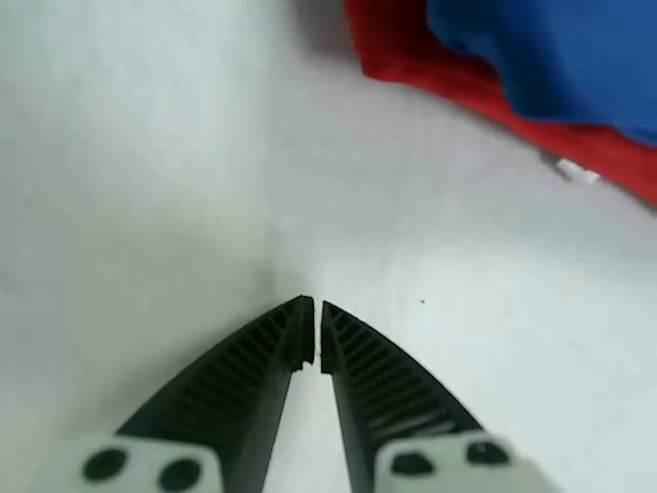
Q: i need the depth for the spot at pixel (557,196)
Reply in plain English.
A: I'd say 14.6 centimeters.
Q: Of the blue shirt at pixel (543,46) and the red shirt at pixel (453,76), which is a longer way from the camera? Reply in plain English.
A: The more distant is the red shirt.
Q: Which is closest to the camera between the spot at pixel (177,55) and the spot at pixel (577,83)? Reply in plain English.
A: The spot at pixel (577,83), I think.
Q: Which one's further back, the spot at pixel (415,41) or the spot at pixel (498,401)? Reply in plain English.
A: The spot at pixel (498,401), by depth.
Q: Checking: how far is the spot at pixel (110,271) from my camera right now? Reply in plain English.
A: 11.6 centimeters.
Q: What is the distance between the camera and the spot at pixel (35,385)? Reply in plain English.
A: 11.3 centimeters from the camera.
